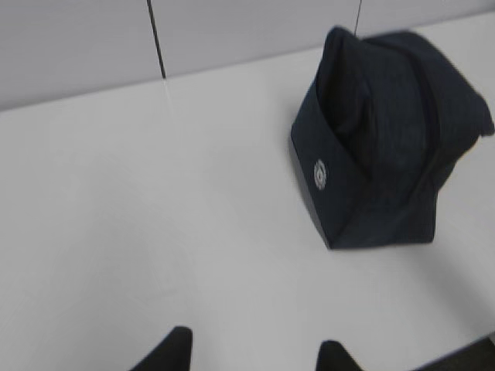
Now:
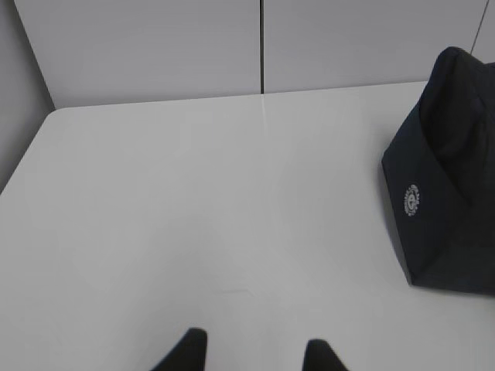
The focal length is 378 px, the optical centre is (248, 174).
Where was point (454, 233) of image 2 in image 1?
[357, 202]
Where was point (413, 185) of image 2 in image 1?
[319, 161]
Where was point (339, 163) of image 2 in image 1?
[252, 142]
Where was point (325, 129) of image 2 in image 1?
[234, 109]
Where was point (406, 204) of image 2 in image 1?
[316, 178]
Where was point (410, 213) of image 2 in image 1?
[320, 187]
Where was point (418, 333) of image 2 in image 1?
[341, 292]
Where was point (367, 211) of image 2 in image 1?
[284, 186]
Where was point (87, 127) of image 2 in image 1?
out of view
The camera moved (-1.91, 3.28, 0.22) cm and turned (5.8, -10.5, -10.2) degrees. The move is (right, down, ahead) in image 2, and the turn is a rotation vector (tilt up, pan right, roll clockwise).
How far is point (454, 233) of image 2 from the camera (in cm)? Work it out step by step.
Same point in image 1: (357, 202)
Lens distortion: small
Corrected for the turn = (357, 202) rotated by (-5.8, 10.5, 10.2) degrees = (428, 272)
Disparity in y = 272 - 233 = 39 px
Pixels from centre = 272 - 174 = 98 px
Depth = (focal length * move down - pixels from centre * move ahead) / disparity = (378 * 3.28 - 98 * 0.22) / 39 = (1239.84 - 21.56) / 39 = 1218.28 / 39 = 31.2 cm
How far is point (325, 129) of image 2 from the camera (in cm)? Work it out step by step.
Same point in image 1: (234, 109)
Lens distortion: small
Corrected for the turn = (234, 109) rotated by (-5.8, 10.5, 10.2) degrees = (312, 152)
Disparity in y = 152 - 129 = 23 px
Pixels from centre = 152 - 174 = -22 px
Depth = (focal length * move down - pixels from centre * move ahead) / disparity = (378 * 3.28 - (-22) * 0.22) / 23 = (1239.84 - (-4.84)) / 23 = 1244.68 / 23 = 54.1 cm
